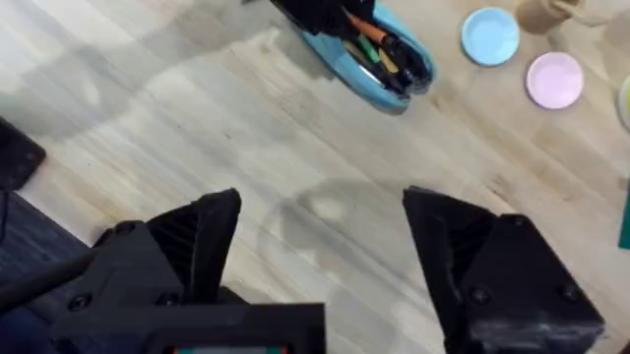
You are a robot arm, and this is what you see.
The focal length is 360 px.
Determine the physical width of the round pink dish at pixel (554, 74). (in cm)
7.8cm
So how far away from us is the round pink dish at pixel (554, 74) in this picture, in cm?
50.5cm
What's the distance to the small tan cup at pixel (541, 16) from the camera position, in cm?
46.8cm
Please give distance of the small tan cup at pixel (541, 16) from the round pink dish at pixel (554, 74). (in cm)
8.6cm
